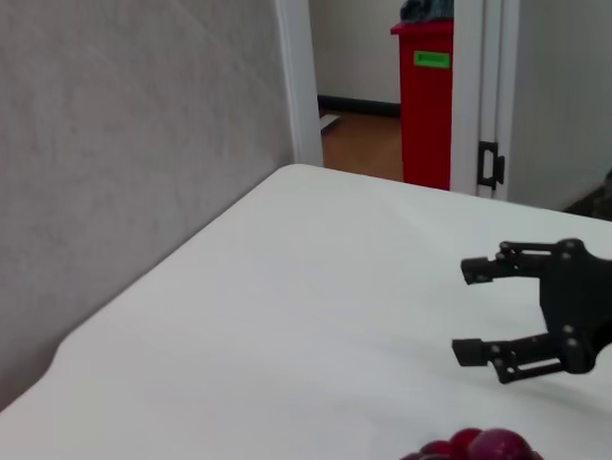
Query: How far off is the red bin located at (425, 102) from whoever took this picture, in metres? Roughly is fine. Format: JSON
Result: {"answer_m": 2.07}
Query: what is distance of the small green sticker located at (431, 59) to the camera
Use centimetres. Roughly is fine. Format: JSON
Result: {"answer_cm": 199}
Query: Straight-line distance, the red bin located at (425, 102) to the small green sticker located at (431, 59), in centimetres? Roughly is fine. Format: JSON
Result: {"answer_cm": 14}
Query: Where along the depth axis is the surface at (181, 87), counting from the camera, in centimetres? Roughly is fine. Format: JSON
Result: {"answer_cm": 74}
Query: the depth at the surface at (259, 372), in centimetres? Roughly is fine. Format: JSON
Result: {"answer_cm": 59}
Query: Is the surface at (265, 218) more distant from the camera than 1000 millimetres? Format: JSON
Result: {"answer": false}
